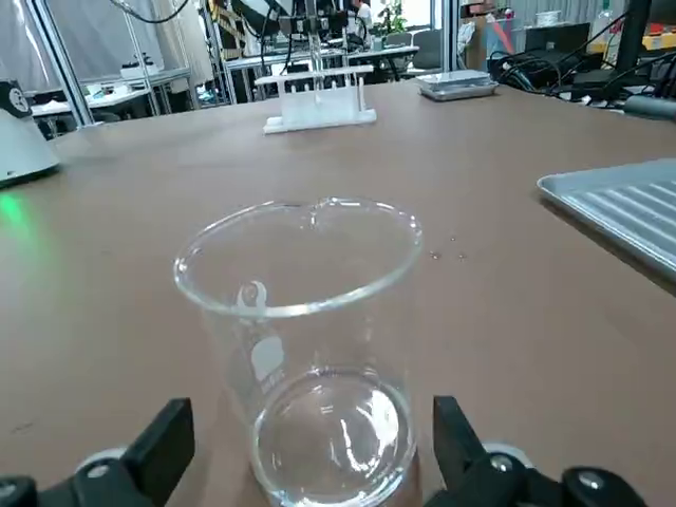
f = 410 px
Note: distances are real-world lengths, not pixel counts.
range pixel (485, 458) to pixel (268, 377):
4.7 inches
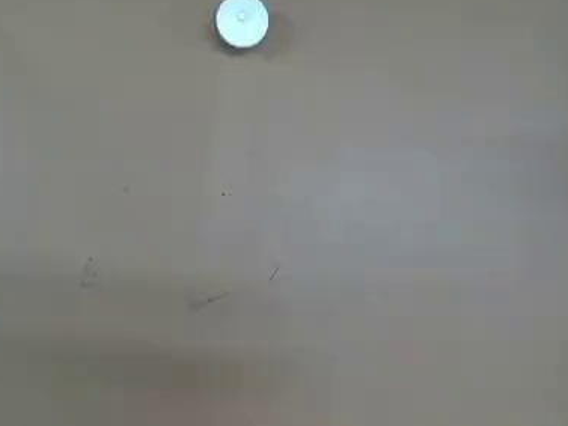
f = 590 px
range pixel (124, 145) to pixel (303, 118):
7.5 inches
